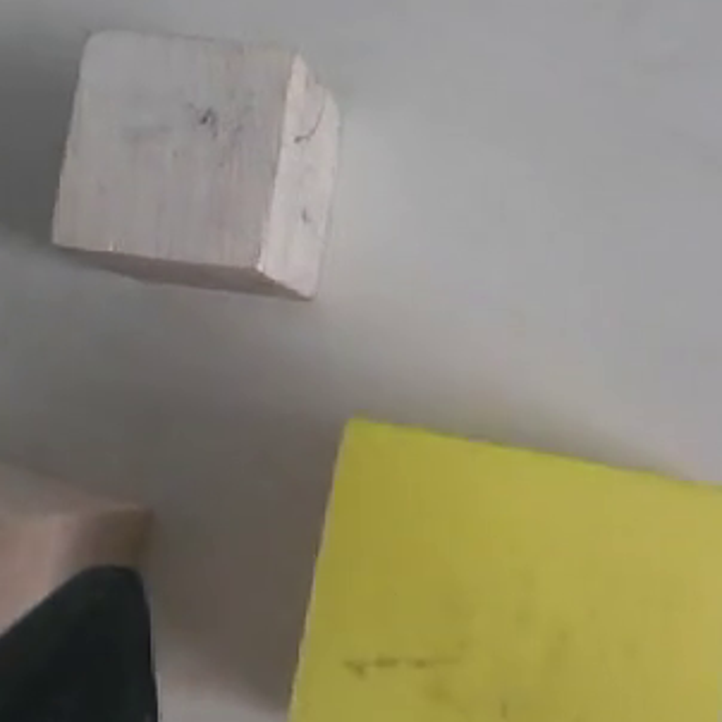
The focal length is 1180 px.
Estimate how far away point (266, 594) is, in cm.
23.2
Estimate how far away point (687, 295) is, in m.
0.231
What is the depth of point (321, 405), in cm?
23.7
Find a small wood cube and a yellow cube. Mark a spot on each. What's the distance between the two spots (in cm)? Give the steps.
Small wood cube: pixel (206, 144), depth ≈ 20.6 cm
Yellow cube: pixel (519, 658), depth ≈ 16.7 cm
Offset across the image ≈ 9.5 cm
Depth offset = 20.6 − 16.7 = 3.9 cm
Total distance = √(offset across the image² + depth offset²) = √(9.5² + 3.9²) = 10.3 cm
